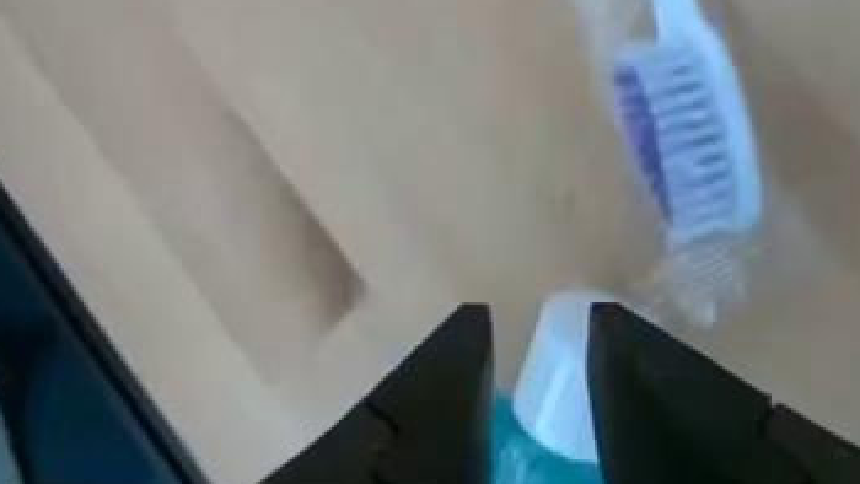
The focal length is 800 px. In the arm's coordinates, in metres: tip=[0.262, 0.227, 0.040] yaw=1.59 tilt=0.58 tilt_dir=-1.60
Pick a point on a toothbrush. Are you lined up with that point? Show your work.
Toothbrush: pixel (684, 119)
Going straight down, the gripper lands at: (644, 241)
Gap right in the image ≈ 0.006 m
Gap up in the image ≈ 0.024 m
Image right, in the arm's axes = (cos(yaw), sin(yaw)) = (cos(1.59), sin(1.59)) = (-0.019, 1.000)
Image up, in the arm's axes = (-sin(yaw), cos(yaw)) = (-1.000, -0.019)
Move = gap right × image right + gap up × image up = 0.006 × (-0.019, 1.000) + 0.024 × (-1.000, -0.019) = (-0.024, 0.006) m
Goal = tip + move = (0.262, 0.227) + (-0.024, 0.006) = (0.238, 0.233) m
Distance to move = √((-0.024)² + 0.006²) = 0.025 m
Lined up (within 0.02 m)? 0.025 ≥ 0.02, so no
